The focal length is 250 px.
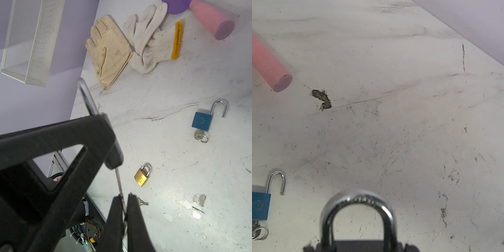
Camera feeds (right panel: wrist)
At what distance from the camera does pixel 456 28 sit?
586 mm

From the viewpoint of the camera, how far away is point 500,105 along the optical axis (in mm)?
610

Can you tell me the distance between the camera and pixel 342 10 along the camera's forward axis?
0.398m

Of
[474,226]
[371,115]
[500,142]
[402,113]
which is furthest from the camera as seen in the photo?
[500,142]

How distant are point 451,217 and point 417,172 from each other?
0.093 meters

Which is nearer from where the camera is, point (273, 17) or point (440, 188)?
point (273, 17)

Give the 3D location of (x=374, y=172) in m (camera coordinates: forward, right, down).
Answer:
(0.353, -0.006, 0.059)

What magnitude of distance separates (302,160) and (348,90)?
0.119m

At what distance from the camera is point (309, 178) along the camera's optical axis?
0.296 meters

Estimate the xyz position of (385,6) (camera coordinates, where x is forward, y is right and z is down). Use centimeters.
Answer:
(46.2, 1.2, -20.7)

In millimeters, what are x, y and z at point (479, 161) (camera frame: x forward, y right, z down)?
(504, 194, 64)

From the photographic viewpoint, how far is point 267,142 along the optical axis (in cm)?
27.8

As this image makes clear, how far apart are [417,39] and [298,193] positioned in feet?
1.157

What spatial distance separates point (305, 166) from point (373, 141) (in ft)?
0.351

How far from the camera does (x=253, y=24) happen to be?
0.994 feet

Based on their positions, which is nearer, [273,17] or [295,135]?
[295,135]

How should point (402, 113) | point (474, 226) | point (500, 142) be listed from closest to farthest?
point (402, 113) < point (474, 226) < point (500, 142)

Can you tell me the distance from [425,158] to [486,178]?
16.2 centimetres

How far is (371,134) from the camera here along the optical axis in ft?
1.202

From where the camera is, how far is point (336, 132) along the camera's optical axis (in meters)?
0.333

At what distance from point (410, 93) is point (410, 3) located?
0.194 metres

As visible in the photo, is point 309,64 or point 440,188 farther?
point 440,188

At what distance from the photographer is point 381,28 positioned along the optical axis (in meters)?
0.438
